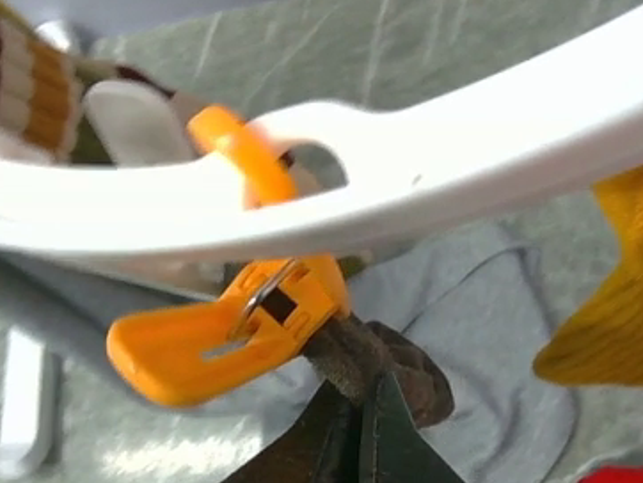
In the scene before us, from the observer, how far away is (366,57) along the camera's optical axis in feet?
1.807

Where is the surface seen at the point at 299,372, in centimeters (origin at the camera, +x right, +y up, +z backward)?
(-1.3, -7.7, -40.9)

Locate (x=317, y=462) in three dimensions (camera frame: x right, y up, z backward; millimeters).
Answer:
(-1, -29, -91)

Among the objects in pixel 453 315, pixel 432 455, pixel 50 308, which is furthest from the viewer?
pixel 453 315

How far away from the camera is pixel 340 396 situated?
12.2 centimetres

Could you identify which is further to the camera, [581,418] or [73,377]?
[73,377]

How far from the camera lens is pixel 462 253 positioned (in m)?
0.462

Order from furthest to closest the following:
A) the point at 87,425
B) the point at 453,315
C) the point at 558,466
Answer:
1. the point at 87,425
2. the point at 453,315
3. the point at 558,466

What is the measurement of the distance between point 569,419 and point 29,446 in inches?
14.73

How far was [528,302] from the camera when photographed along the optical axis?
1.411 feet

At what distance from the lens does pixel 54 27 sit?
2.060ft

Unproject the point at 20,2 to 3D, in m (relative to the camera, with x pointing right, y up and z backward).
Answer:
(-0.246, 0.195, -0.613)

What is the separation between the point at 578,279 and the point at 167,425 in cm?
30.3

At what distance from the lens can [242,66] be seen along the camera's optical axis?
1.919 feet

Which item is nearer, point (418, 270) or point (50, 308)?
point (50, 308)

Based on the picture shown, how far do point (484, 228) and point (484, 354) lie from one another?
0.282 feet

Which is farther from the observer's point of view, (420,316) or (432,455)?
(420,316)

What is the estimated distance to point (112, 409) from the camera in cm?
52.0

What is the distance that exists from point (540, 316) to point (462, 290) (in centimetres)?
5.5

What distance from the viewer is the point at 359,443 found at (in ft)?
0.332

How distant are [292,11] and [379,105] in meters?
0.120

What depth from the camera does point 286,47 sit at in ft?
1.894

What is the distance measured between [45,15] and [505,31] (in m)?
0.383
